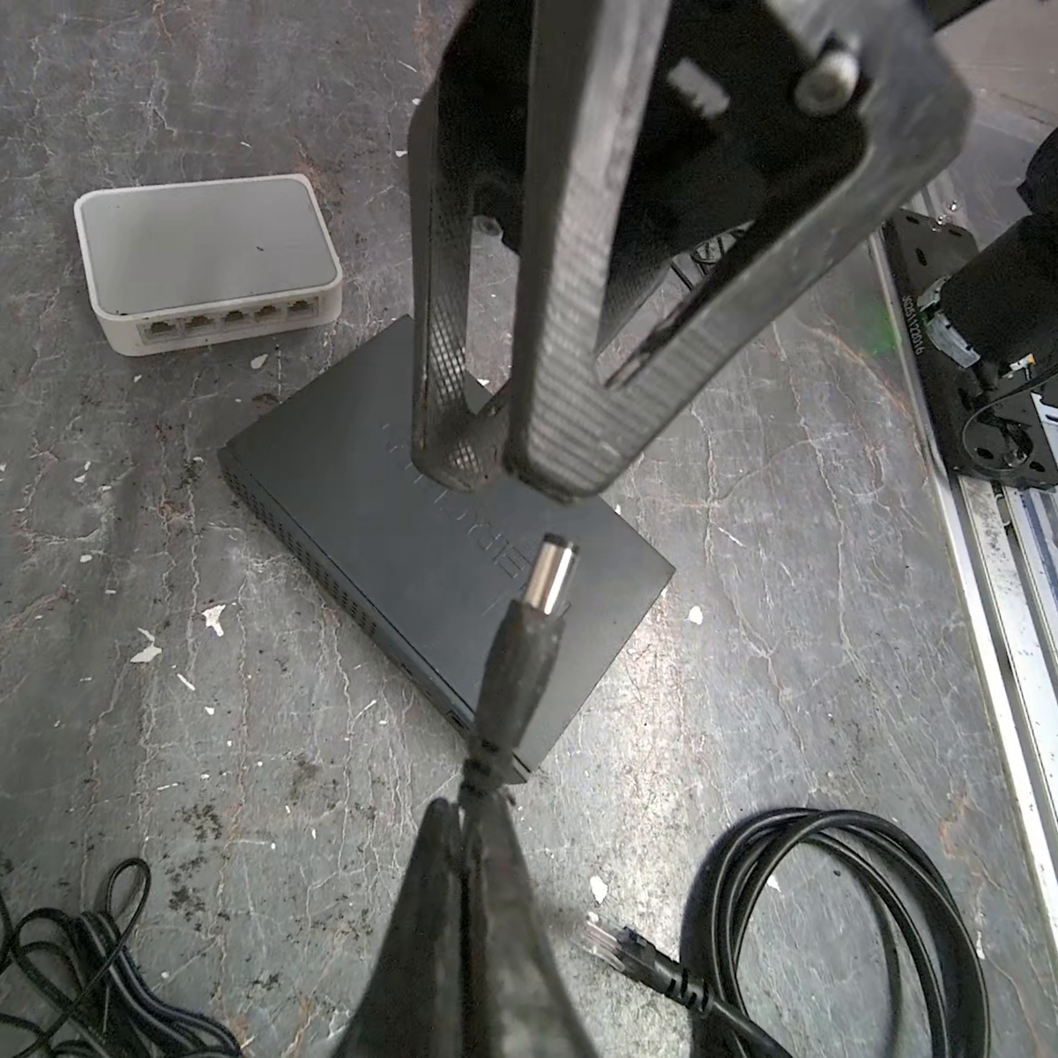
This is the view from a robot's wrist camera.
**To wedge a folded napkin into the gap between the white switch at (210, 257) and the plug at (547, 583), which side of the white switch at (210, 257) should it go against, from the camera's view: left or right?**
right

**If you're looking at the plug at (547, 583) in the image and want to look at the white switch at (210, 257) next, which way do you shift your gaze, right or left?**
left

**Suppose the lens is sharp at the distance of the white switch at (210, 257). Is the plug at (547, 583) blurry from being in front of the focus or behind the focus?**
in front of the focus

